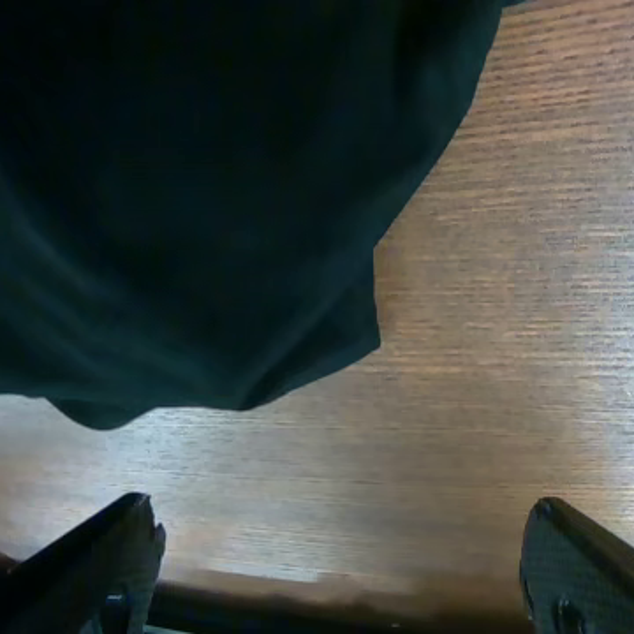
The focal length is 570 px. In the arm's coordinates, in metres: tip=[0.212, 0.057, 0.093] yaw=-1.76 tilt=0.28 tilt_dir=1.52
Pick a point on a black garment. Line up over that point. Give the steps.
Black garment: at (101, 182)
Going straight down, the gripper lands at: (432, 282)
Gap right in the image ≈ -0.103 m
Gap up in the image ≈ 0.030 m
Image right, in the arm's axes = (cos(yaw), sin(yaw)) = (cos(-1.76), sin(-1.76)) = (-0.188, -0.982)
Image up, in the arm's axes = (-sin(yaw), cos(yaw)) = (0.982, -0.188)
Move = gap right · image right + gap up · image up = -0.103 · (-0.188, -0.982) + 0.030 · (0.982, -0.188) = (0.049, 0.096) m
Target = tip + move = (0.212, 0.057) + (0.049, 0.096) = (0.261, 0.153) m
Length of the move = √(0.049² + 0.096²) = 0.108 m
Lined up to begin with (within 0.02 m)? 0.108 ≥ 0.02, so no
